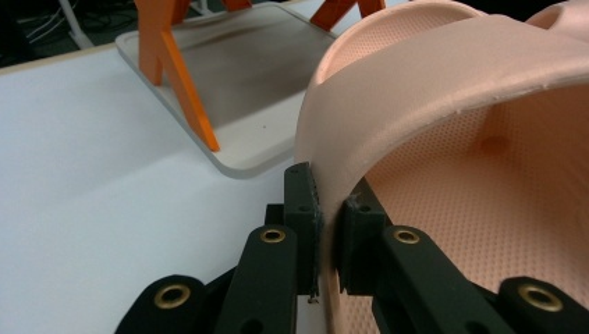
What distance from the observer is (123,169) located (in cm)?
23.4

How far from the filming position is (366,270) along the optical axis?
0.080m

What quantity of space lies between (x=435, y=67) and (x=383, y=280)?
0.059 meters

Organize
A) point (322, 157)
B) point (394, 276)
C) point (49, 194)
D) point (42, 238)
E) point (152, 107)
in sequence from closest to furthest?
point (394, 276)
point (322, 157)
point (42, 238)
point (49, 194)
point (152, 107)

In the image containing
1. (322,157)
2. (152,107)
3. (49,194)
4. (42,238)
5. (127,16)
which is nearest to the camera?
(322,157)

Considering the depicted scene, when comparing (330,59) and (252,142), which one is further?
(252,142)

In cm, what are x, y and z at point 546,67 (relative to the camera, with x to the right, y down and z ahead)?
(5.8, -2.3, 6.9)

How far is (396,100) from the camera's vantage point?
81 millimetres

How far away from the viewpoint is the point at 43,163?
0.231 metres

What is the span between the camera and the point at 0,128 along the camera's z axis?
0.251 metres

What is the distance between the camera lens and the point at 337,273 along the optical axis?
0.286 feet

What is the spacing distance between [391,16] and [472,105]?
0.398 ft

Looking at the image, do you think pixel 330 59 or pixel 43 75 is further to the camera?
pixel 43 75

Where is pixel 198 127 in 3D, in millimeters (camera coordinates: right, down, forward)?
(-75, -31, 237)

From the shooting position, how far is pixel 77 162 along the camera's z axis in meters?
0.235

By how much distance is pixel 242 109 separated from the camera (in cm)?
28.2

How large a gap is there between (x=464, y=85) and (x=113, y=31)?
212.0cm

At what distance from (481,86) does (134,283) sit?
197 mm

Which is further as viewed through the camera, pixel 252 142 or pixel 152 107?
pixel 152 107

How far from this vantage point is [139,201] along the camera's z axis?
217 mm

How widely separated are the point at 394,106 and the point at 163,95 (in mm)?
254

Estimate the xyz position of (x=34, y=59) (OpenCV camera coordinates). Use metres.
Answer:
(-1.100, -0.457, 1.267)

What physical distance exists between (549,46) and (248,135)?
0.210m
